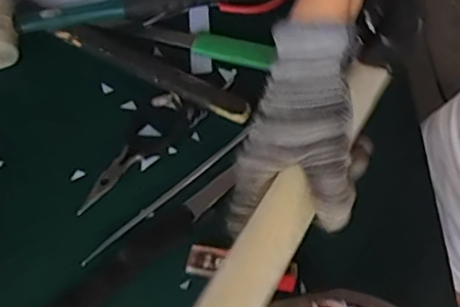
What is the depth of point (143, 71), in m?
0.536
